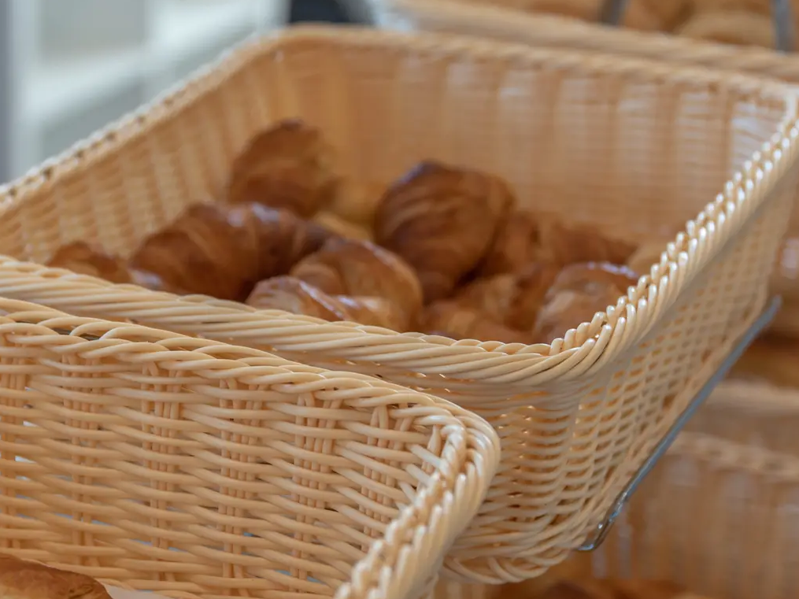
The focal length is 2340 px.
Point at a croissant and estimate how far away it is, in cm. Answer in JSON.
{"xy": [227, 249], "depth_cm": 112.9}
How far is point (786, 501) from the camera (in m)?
1.302
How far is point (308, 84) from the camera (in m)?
1.380
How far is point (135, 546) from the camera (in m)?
0.938
